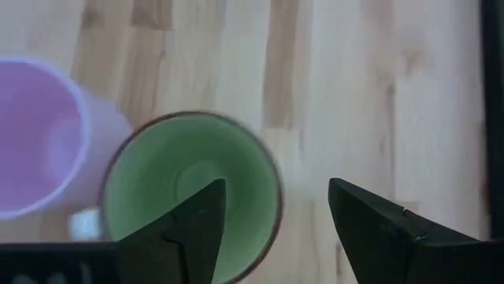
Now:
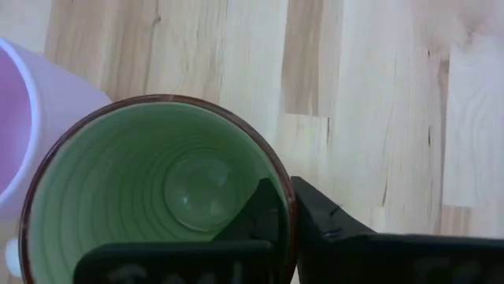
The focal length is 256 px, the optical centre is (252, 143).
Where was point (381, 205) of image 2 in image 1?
hidden
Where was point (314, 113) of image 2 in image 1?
[289, 128]
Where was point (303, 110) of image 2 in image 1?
[280, 124]
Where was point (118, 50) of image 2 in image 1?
[131, 77]
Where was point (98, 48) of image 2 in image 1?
[115, 75]
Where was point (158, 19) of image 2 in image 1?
[164, 53]
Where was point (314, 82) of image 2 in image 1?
[289, 103]
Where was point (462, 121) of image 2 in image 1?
[407, 133]
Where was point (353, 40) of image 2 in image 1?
[319, 70]
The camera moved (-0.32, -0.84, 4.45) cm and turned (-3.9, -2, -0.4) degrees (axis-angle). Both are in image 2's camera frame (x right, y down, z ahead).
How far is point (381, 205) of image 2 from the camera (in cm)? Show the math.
Match in image 1: hidden, so can't triangulate
Estimated depth ~ 18.9 cm
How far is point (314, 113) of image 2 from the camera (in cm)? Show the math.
Match in image 1: (289, 128)
Lens distortion: small
With the camera's turn undone = (289, 128) rotated by (3.9, 2, 0.4) degrees = (299, 111)
Disparity in x = 299 - 314 = -15 px
Pixels from centre = 299 - 252 = 47 px
Depth = (focal length * move right - pixels from centre * move ahead) / disparity = (256 * (-0.32) - 47 * 4.45) / (-15) = (-81.92 - 209.15) / (-15) = -291.07 / (-15) = 19.4 cm
